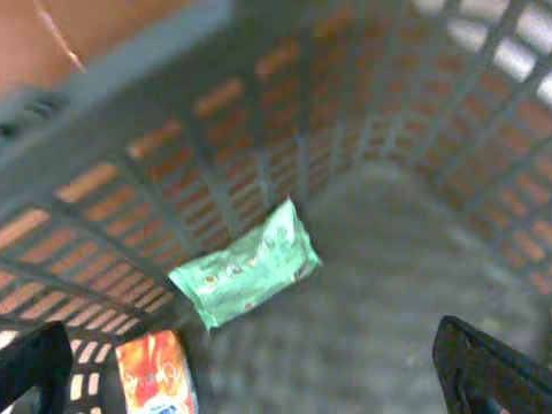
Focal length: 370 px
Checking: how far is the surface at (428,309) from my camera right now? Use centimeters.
approximately 34.4 cm

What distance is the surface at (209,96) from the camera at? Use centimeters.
approximately 17.4 cm

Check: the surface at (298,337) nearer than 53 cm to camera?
yes

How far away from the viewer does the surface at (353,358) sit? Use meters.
approximately 0.331 m

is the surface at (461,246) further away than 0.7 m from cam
no

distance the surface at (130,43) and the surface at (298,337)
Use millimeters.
approximately 278 mm

